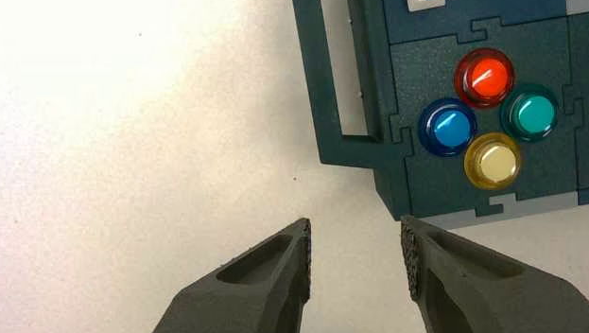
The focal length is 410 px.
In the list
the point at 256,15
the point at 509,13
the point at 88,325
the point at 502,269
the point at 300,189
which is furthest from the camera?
the point at 88,325

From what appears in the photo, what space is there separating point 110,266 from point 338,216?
188 mm

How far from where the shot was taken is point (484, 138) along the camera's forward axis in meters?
0.220

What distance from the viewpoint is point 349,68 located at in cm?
30.1

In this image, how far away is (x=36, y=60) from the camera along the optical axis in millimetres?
314

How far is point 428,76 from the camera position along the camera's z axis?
21.7 cm

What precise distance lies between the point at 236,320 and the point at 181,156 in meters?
0.260

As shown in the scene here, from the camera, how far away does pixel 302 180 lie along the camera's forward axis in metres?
0.321

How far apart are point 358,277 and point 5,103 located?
0.301 metres

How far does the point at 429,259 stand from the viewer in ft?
0.344

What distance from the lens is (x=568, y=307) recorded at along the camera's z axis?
70mm

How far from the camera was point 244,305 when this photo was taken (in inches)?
3.15

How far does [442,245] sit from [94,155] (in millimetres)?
292

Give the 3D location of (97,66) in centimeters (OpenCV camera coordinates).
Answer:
(-14.4, -7.4, 31.3)

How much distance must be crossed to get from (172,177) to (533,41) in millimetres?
263

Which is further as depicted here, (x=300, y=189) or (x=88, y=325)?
(x=88, y=325)

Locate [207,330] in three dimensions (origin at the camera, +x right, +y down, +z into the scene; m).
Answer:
(-0.015, 0.029, 0.073)

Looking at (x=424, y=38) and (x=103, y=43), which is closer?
(x=424, y=38)

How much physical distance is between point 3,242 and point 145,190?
12.1 cm

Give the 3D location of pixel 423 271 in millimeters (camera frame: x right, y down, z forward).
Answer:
(37, 30, 115)

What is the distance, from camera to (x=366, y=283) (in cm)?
33.4

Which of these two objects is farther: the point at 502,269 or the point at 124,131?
the point at 124,131

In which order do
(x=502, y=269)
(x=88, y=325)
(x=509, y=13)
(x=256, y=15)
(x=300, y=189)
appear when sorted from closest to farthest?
(x=502, y=269) < (x=509, y=13) < (x=256, y=15) < (x=300, y=189) < (x=88, y=325)
